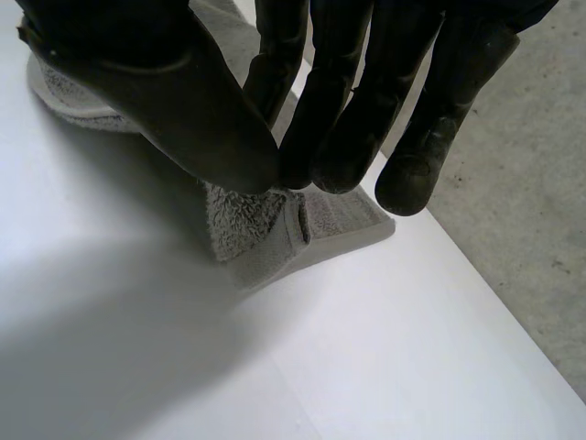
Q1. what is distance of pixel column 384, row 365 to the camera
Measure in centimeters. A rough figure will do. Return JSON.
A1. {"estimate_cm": 27}

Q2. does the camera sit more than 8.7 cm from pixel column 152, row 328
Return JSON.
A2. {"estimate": true}

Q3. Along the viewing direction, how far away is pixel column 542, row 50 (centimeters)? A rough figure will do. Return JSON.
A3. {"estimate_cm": 55}

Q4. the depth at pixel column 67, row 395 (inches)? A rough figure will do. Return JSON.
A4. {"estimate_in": 6}

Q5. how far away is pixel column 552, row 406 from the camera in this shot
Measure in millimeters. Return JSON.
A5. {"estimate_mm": 464}

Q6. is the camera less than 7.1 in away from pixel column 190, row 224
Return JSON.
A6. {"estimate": false}

